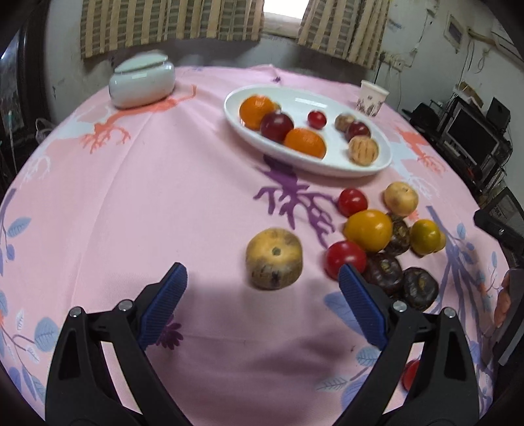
If this photo were rotated 180 degrees, which side of the tan round fruit near column 273, row 253 would the yellow tomato near column 370, row 228 be on: right or left? Format: JSON -> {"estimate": "left"}
Which way should the camera pan to bring the white jar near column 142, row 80 to the middle of the frame: left or right? Format: JSON -> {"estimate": "left"}
If I put my fingers on the right side of the white jar, from the camera's view, are they between the white jar and the tan round fruit near column 273, row 253? Format: JSON -> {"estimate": "yes"}
To touch the white jar, would the camera have to travel farther than the tan round fruit near column 273, row 253 is from it? Format: JSON -> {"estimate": "yes"}
